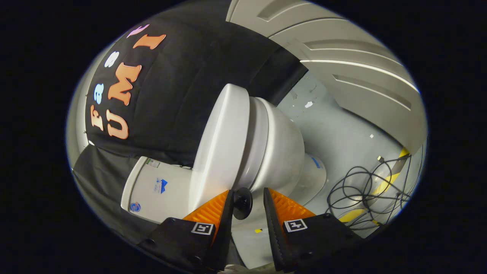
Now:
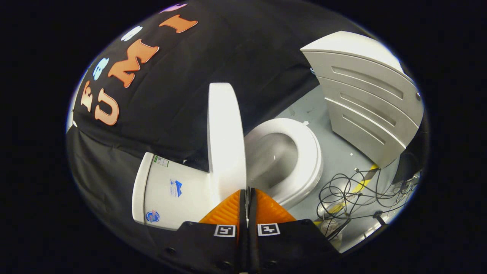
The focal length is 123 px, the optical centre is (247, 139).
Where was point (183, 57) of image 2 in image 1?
[165, 68]
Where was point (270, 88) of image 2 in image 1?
[263, 74]
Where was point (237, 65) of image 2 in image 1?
[218, 60]
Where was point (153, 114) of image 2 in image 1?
[155, 123]
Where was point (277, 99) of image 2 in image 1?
[276, 85]
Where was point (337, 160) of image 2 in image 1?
[352, 145]
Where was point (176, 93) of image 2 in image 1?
[169, 100]
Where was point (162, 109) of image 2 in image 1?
[162, 117]
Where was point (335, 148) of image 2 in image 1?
[347, 128]
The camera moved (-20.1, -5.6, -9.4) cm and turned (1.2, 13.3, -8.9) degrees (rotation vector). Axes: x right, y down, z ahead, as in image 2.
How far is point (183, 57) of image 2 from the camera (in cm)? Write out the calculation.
In image 1: (165, 68)
Lens distortion: too large to triangulate
Depth by eye ≈ 56.3 cm
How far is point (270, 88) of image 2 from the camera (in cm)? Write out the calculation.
In image 1: (263, 74)
Lens distortion: too large to triangulate
Depth by eye ≈ 104.3 cm
